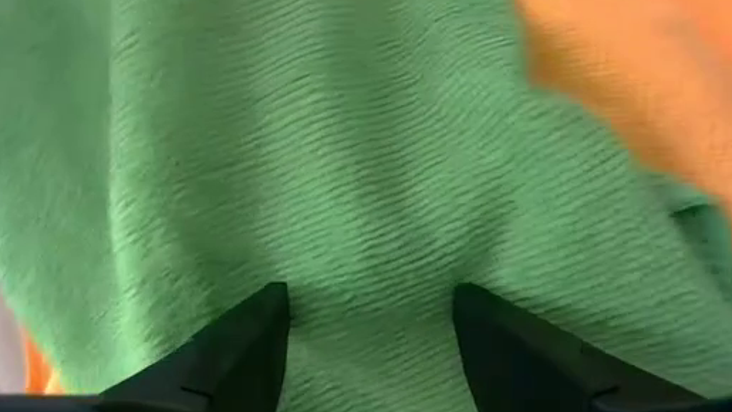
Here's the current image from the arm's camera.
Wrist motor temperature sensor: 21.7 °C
<question>Distance from the green towel at (304,181) to the spot at pixel (3,66)? [inches] No need to be exact. Leave out the unit.</question>
<answer>3</answer>
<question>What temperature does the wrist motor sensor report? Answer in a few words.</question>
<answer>21.7 °C</answer>
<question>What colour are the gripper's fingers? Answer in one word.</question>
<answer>Black</answer>
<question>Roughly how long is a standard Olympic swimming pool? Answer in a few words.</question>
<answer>50 metres</answer>
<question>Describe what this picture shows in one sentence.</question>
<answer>A close-up view of ribbed green fabric lying with some orange material, with two dark gripper fingers at the bottom edge.</answer>
